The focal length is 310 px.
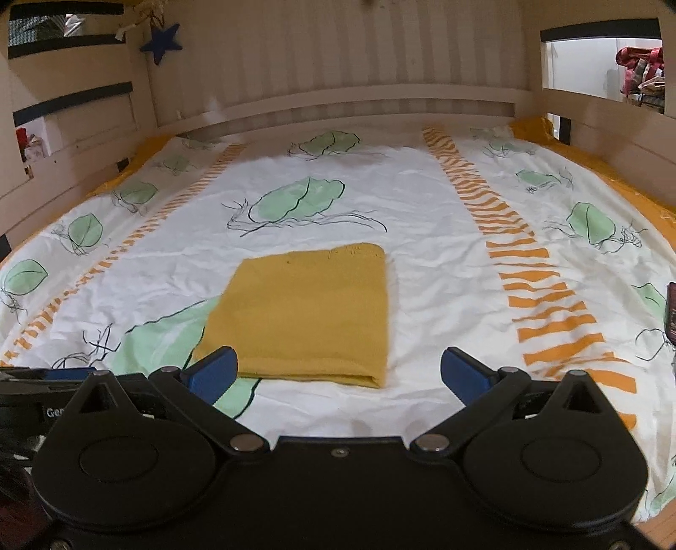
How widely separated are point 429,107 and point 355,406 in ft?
4.416

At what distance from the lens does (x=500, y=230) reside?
0.476 m

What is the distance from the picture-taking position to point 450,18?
967 millimetres

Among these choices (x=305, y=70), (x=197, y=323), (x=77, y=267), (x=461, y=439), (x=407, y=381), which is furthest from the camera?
(x=305, y=70)

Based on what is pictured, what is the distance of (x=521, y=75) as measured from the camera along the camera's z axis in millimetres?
1057

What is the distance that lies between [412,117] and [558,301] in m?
1.165

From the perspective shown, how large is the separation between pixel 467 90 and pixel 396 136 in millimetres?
430

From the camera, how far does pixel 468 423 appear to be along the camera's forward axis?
0.062 m

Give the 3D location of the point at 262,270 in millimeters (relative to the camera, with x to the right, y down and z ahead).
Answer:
(-110, -10, 430)

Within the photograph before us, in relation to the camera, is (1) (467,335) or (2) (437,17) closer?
(1) (467,335)

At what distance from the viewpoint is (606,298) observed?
28.5 cm

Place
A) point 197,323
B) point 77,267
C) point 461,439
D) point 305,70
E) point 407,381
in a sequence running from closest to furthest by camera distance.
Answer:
point 461,439 < point 407,381 < point 197,323 < point 77,267 < point 305,70

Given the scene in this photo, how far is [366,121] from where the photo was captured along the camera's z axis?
1.259 m

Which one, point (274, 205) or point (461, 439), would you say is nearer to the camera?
point (461, 439)

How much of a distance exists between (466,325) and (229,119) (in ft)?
4.662

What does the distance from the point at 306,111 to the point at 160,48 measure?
86.8 cm

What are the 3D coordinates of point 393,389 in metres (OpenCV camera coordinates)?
(0.046, 0.099, 0.263)

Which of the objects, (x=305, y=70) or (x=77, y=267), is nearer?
(x=77, y=267)

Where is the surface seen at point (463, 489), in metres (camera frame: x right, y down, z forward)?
(0.021, 0.037, 0.043)

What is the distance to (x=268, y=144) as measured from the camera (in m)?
1.221

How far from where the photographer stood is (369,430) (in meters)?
0.223

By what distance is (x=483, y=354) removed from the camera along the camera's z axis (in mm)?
279

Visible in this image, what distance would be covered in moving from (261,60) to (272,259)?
1.226 m
